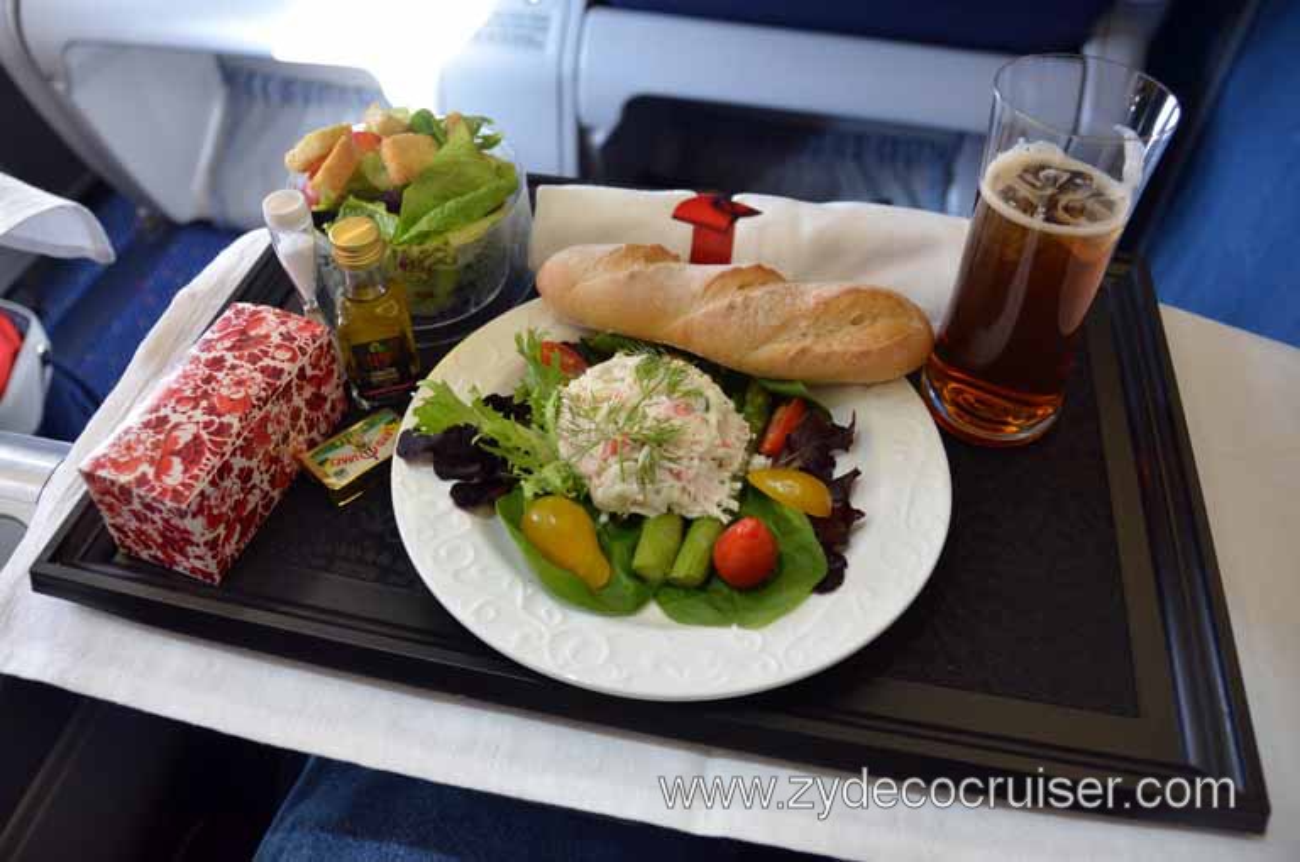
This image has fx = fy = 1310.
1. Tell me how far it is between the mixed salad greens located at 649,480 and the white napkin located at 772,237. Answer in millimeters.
About 149 mm, straight-line.
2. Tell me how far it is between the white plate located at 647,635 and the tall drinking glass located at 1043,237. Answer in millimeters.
About 201 mm, straight-line.
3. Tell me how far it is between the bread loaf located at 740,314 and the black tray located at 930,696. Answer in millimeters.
About 164 mm, straight-line.
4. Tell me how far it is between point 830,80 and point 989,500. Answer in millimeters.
About 350 mm, straight-line.
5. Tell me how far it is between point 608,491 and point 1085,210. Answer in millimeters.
About 198 mm, straight-line.
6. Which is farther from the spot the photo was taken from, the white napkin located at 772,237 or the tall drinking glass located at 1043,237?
The more distant is the white napkin.
